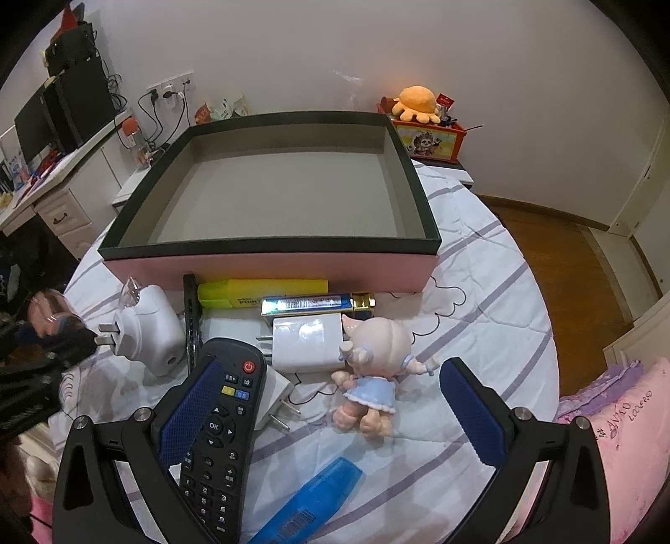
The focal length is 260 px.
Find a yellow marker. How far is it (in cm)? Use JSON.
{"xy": [260, 289], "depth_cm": 18.4}
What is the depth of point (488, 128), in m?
0.930
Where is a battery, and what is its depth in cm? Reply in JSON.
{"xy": [310, 304], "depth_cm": 17.9}
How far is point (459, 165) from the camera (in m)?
0.893
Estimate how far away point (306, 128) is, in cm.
29.8
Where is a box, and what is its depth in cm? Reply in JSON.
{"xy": [268, 268], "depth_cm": 17.8}
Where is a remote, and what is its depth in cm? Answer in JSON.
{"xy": [218, 444], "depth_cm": 11.9}
